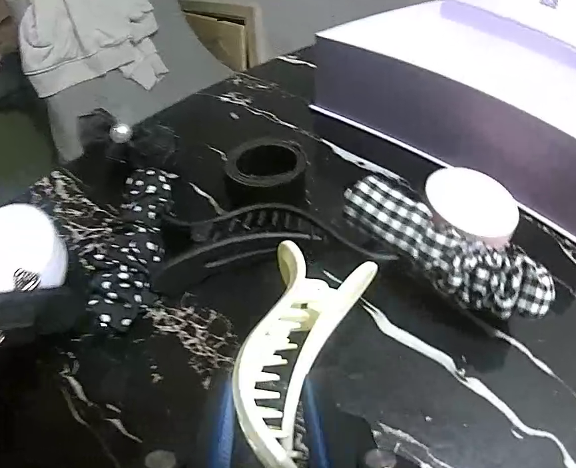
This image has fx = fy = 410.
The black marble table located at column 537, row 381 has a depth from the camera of six inches.
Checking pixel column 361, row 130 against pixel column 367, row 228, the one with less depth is pixel column 367, row 228.
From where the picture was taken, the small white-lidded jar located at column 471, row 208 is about seven inches away.
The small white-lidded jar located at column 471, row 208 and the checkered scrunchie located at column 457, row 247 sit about two inches from each other.
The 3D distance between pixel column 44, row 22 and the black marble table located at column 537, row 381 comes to thirty-five inches.
